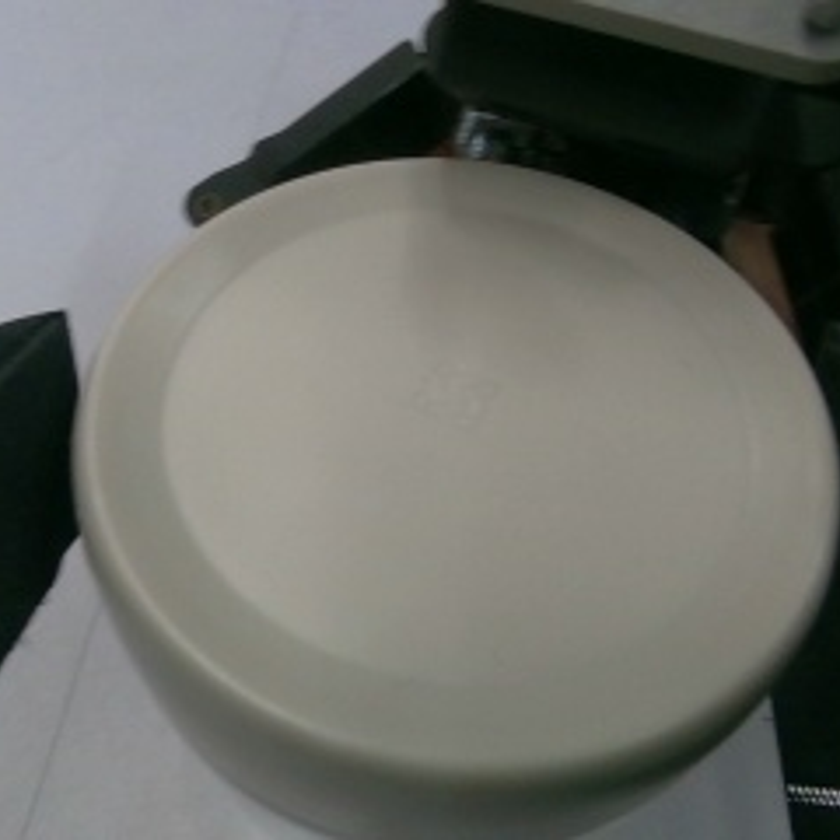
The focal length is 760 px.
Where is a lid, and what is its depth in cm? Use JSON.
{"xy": [449, 435], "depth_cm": 7.7}
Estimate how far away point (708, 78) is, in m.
0.098
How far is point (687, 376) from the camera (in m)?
0.081
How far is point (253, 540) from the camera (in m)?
0.070
